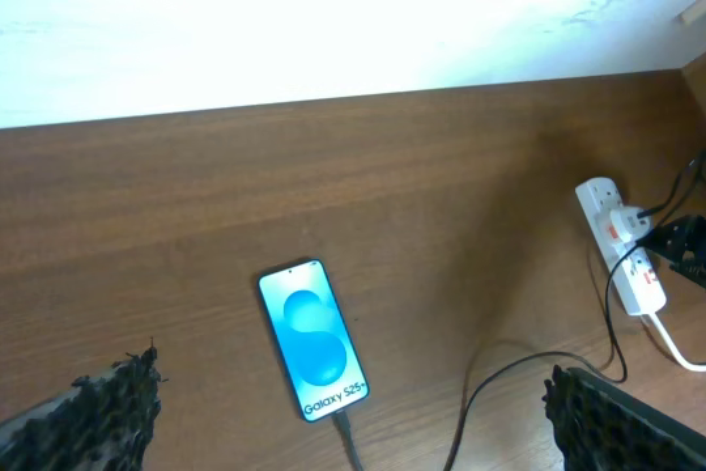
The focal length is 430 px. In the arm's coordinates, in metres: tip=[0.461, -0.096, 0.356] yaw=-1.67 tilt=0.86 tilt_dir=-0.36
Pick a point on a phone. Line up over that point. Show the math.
Phone: at (327, 378)
Going straight down, the gripper lands at: (251, 395)
Gap right in the image ≈ 0.075 m
Gap up in the image ≈ 0.017 m
Image right, in the arm's axes = (cos(yaw), sin(yaw)) = (cos(-1.67), sin(-1.67)) = (-0.099, -0.995)
Image up, in the arm's axes = (-sin(yaw), cos(yaw)) = (0.995, -0.099)
Move = gap right × image right + gap up × image up = 0.075 × (-0.099, -0.995) + 0.017 × (0.995, -0.099) = (0.009, -0.076) m
Goal = tip + move = (0.461, -0.096) + (0.009, -0.076) = (0.470, -0.172) m
Length of the move = √(0.009² + (-0.076)²) = 0.077 m
Lined up already (within 0.02 m)? 0.077 ≥ 0.02, so no
